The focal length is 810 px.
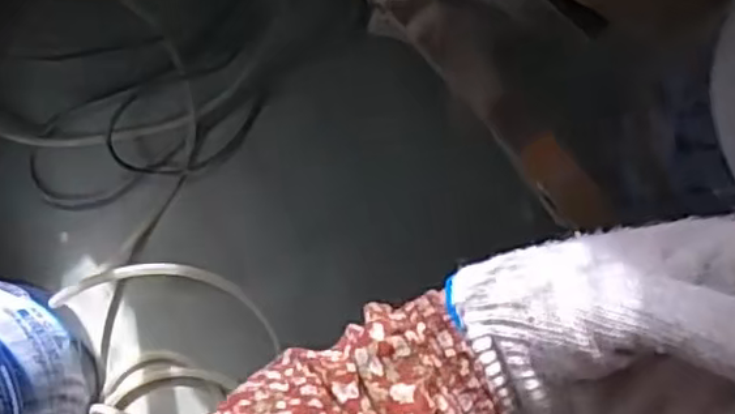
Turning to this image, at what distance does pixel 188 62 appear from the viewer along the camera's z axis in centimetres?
94.9

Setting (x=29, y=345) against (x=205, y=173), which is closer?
(x=29, y=345)

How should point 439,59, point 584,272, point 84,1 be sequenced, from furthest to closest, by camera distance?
point 84,1 > point 439,59 > point 584,272

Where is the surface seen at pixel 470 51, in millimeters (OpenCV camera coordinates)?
(96, -149, 788)

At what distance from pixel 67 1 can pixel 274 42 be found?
0.810 ft

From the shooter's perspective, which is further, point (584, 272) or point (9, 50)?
point (9, 50)

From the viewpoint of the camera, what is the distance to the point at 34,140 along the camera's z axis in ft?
3.103

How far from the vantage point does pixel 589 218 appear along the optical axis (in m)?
0.787

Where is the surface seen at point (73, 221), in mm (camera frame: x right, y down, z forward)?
(-364, 18, 970)

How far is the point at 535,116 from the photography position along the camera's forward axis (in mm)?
806

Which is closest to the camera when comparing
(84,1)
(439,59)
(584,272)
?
(584,272)

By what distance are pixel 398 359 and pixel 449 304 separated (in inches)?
1.30

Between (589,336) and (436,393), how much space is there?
6.5cm

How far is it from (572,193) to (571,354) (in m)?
0.501

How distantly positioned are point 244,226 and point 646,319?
2.435 ft

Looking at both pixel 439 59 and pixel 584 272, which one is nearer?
pixel 584 272

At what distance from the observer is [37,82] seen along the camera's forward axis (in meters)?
0.931

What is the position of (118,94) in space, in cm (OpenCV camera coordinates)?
(-30.0, -13.4, 94.3)

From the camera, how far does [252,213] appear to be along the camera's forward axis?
0.987 metres

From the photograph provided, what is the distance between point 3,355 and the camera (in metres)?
0.721

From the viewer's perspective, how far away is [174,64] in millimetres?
947

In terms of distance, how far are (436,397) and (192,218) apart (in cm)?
70.5

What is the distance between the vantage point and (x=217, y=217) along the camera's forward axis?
985mm
